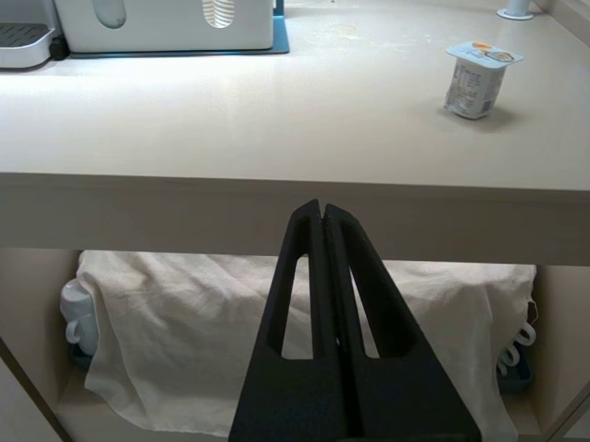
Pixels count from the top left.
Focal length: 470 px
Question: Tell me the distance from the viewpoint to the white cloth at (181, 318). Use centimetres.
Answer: 74.4cm

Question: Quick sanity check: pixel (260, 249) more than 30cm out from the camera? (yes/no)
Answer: yes

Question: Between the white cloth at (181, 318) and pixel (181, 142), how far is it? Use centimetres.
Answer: 37.5cm

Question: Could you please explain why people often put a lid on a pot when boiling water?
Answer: A lid keeps the heat in, so the water boils faster and uses less energy.

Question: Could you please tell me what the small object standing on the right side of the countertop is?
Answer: It is a small white plastic pot with a printed lid, like a yogurt cup.

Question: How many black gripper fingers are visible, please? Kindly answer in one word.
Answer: Two

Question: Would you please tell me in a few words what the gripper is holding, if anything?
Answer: Nothing, it is empty.

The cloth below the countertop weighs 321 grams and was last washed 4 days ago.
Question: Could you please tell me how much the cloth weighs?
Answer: The cloth weighs 321 grams.

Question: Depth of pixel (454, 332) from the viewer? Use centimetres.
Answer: 71.3cm

